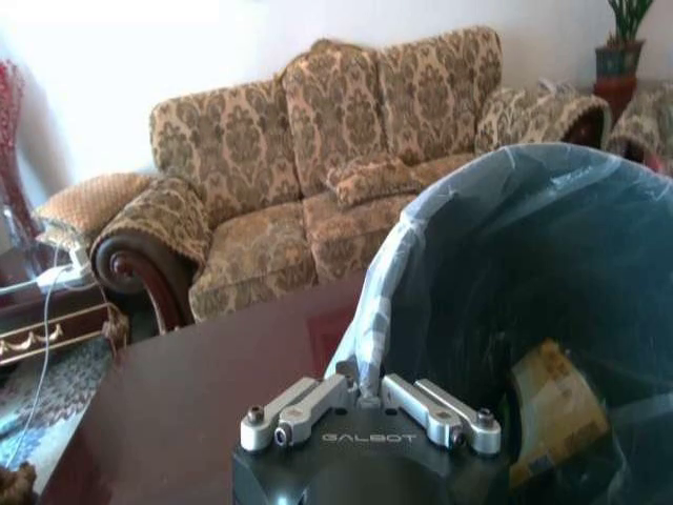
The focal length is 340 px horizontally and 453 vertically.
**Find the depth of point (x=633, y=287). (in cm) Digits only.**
23.6

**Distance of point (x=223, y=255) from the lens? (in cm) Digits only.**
150.4

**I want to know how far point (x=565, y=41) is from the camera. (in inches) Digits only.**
94.1

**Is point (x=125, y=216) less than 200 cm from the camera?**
yes

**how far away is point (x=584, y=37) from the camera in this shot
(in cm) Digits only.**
240.5

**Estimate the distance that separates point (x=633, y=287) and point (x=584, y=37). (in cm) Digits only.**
289.9

